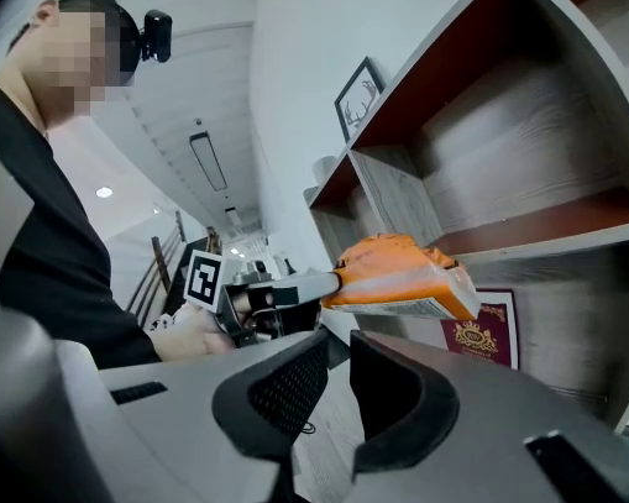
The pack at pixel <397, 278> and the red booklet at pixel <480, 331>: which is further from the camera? The red booklet.
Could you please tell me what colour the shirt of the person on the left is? The person's shirt is black.
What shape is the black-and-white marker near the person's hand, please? It's square.
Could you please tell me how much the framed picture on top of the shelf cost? Sorry, the photo can't show its price.
